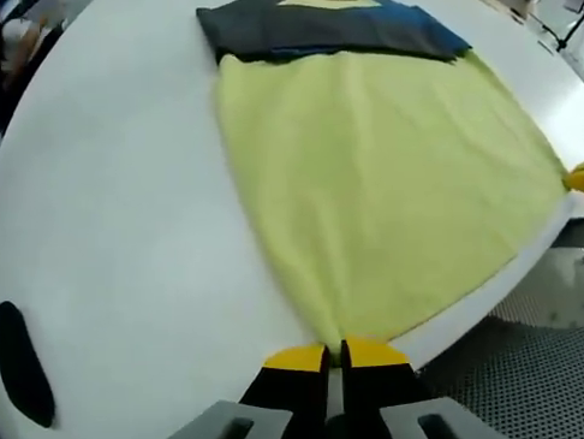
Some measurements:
estimated depth of the surface at (314, 25) (cm): 21.1
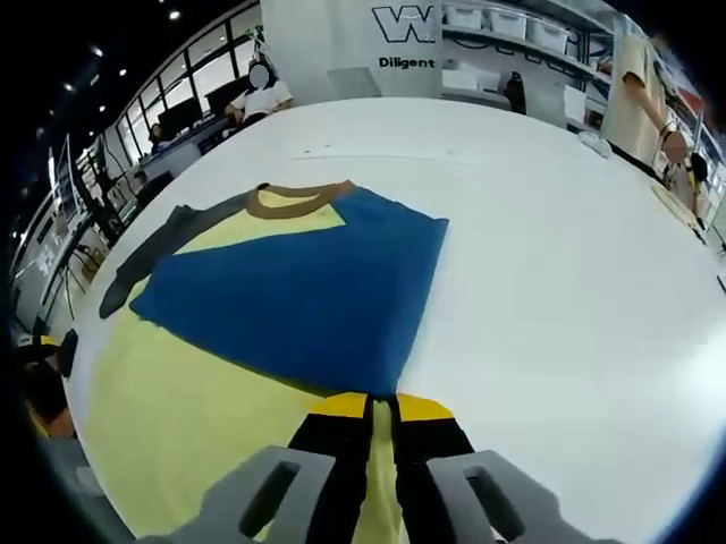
estimated depth of the surface at (391, 462) (cm): 9.2
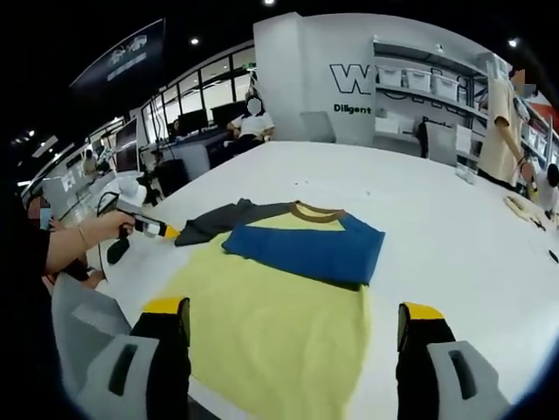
estimated depth of the surface at (269, 135) (cm): 212.2
